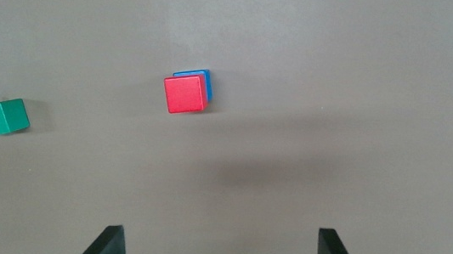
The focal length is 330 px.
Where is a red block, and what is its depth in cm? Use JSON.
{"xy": [186, 92], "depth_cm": 44.9}
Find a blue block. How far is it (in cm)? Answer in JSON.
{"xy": [191, 71], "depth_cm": 49.6}
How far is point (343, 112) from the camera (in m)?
0.547
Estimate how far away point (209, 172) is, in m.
0.568
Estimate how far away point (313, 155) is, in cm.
56.1
